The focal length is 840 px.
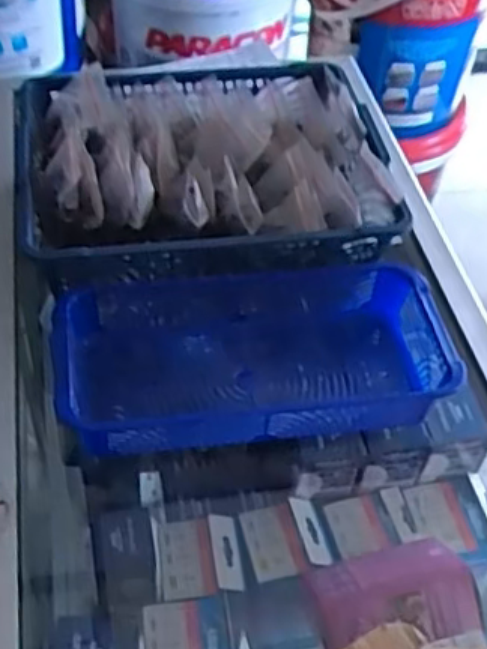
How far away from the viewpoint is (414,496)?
27.84 inches

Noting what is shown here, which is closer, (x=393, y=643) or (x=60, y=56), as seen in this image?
(x=393, y=643)

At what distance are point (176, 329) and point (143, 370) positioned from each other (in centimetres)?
4.5

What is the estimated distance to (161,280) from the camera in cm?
61.3

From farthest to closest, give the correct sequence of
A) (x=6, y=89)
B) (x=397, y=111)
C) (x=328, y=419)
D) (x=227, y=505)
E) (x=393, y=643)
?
(x=397, y=111), (x=6, y=89), (x=227, y=505), (x=328, y=419), (x=393, y=643)

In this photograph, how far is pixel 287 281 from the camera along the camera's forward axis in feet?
2.070

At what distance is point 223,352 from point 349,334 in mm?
100

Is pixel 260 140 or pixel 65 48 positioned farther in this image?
pixel 65 48

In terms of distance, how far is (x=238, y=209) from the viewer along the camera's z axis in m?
0.653

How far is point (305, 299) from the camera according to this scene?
64.3 cm

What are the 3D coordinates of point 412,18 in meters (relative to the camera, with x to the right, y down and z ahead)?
(0.241, -0.436, 1.195)

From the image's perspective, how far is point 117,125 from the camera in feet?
2.354

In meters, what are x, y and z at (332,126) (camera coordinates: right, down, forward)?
(0.080, -0.177, 0.753)

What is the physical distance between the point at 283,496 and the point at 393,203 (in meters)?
0.251

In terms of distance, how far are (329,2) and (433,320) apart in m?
0.797

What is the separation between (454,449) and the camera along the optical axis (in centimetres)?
68.2

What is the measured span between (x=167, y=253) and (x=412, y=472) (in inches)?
10.58

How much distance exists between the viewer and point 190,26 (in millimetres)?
1116

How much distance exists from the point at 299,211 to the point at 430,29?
0.709m

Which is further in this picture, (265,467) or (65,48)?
(65,48)

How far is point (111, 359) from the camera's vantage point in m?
0.651

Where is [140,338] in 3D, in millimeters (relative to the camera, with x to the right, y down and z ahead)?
(-80, 11, 649)

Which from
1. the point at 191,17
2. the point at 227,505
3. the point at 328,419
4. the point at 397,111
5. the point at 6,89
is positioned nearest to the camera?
the point at 328,419
